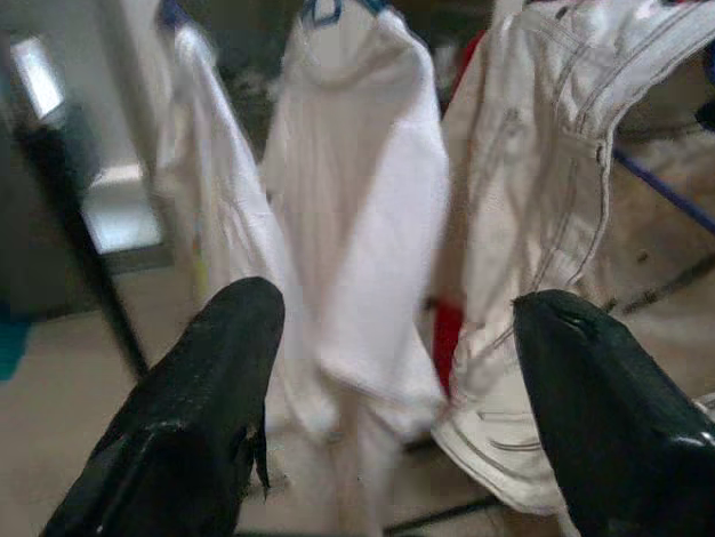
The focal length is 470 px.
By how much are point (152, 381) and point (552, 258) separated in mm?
398

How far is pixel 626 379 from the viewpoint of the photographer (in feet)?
0.22

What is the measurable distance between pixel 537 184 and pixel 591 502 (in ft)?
1.26

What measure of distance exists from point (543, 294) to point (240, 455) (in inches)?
2.56

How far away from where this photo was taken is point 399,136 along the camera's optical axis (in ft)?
0.98

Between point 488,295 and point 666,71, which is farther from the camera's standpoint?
point 488,295

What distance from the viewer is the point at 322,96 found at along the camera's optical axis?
1.341ft

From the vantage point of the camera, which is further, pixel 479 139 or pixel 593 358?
pixel 479 139

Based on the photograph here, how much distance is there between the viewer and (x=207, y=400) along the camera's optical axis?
63mm

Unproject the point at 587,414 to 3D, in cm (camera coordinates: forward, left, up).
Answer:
(7.1, -3.6, -2.3)

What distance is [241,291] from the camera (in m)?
0.09

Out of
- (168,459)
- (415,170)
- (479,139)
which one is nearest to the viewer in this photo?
(168,459)

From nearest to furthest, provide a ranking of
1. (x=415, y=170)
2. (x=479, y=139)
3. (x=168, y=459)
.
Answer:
1. (x=168, y=459)
2. (x=415, y=170)
3. (x=479, y=139)

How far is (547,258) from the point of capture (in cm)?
41.3

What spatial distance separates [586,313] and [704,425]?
0.03 meters

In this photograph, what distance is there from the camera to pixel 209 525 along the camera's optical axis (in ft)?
0.22

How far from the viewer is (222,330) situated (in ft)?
0.25

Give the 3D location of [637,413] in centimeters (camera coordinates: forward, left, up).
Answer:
(6.2, -3.8, -2.0)

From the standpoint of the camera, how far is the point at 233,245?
390 millimetres

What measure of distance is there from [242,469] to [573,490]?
5.4cm

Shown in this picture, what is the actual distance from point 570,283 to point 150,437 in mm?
402

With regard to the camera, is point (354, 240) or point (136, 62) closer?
point (354, 240)

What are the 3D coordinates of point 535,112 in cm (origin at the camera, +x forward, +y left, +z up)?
(39.9, -15.4, 13.5)
